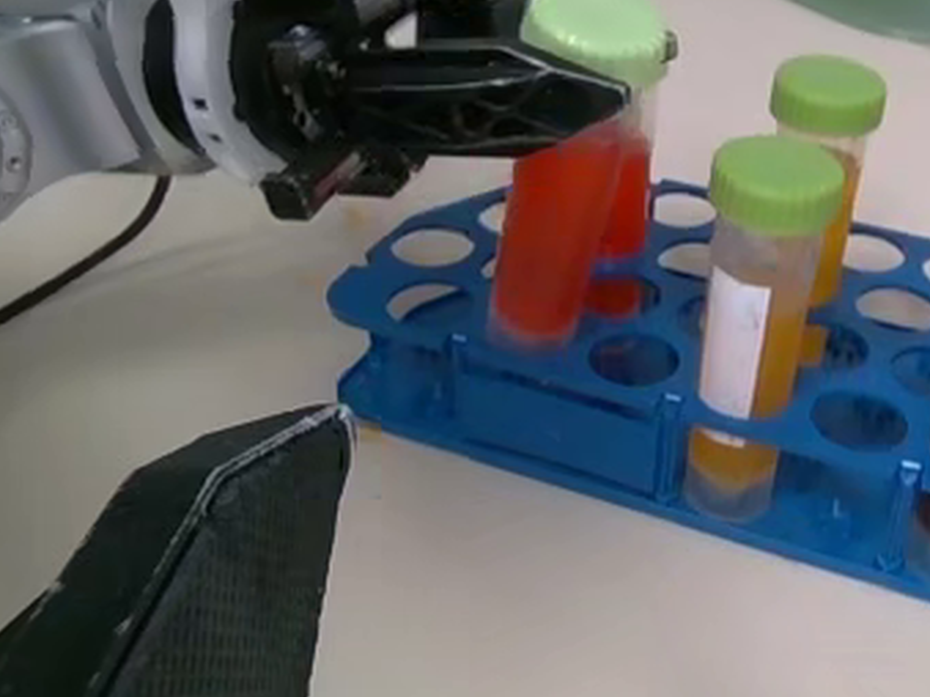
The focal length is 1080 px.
Q1. Taking the green cap at (x=775, y=182) as reference, does the blue rack at (x=593, y=415) lie to the right or left of it in the picture?
A1. left

Q2. To get to the blue rack at (x=593, y=415), does the white label need to travel up or down in the frame?
A2. down

Q3. Keeping the white label where it is, which way must the blue rack at (x=593, y=415) be moved to reach it, right or left?
A3. right

Q4. Based on the photo, is the green cap at (x=775, y=182) too wide to grip with fingers that open to 0.61 in? True or false?
A4. true

